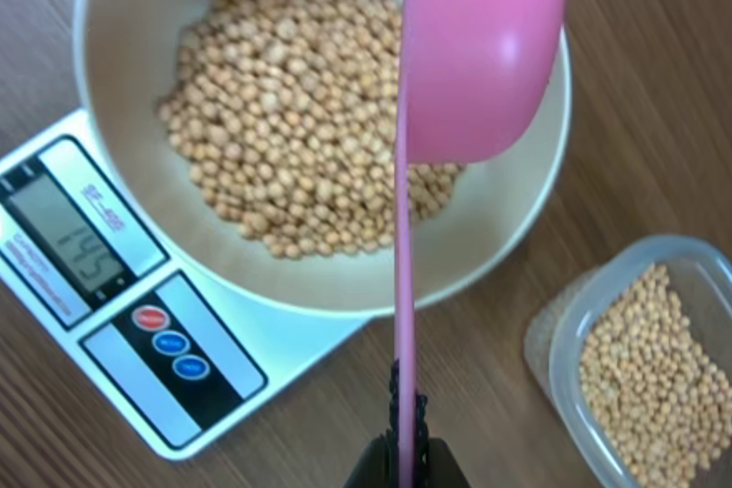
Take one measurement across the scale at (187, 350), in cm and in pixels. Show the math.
Actual span ≈ 15.3 cm
Edge pixels: (35, 137), (270, 398)
Span in the image = √((270 - 35)² + (398 - 137)²) = 351 px
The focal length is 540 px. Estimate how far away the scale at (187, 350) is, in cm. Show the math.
Distance from the camera = focal length × actual span / span in the image = 540 × 15.3 / 351 = 23.5 cm
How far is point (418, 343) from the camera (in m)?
0.299
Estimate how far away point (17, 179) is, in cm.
22.6
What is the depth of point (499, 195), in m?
0.225
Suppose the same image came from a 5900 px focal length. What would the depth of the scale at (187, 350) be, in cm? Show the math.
Distance from the camera = focal length × actual span / span in the image = 5900 × 15.3 / 351 = 257.2 cm
